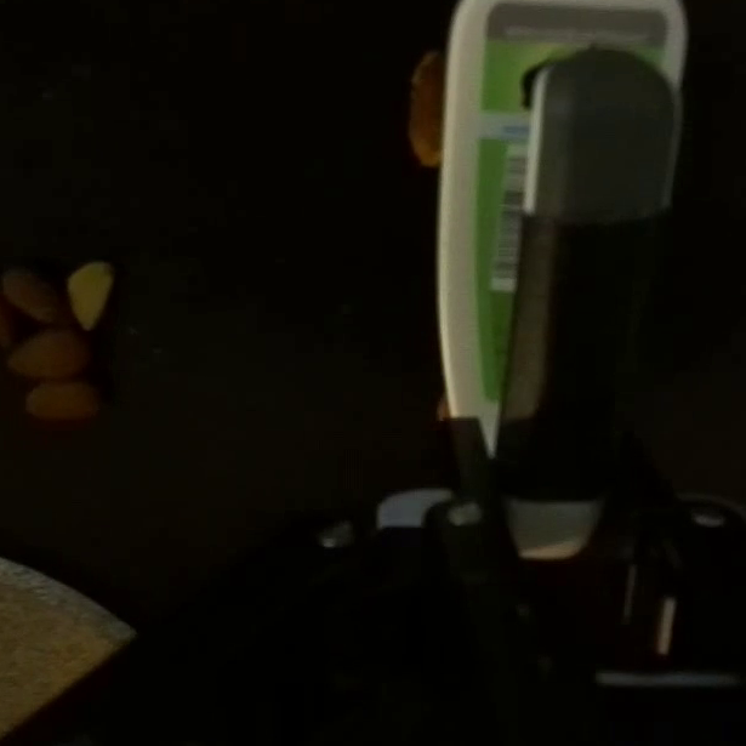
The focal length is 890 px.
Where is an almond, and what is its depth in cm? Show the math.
Location: (52, 353)
Endpoints: (11, 354), (87, 354)
Size in pixels = 87 - 11 = 76 px
Physical size ≈ 1.9 cm
Distance = focal length × physical size / size in pixels = 890 × 1.9 / 76 = 22.2 cm
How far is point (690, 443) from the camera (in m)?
0.202
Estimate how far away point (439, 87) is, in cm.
17.9
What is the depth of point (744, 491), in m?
0.204
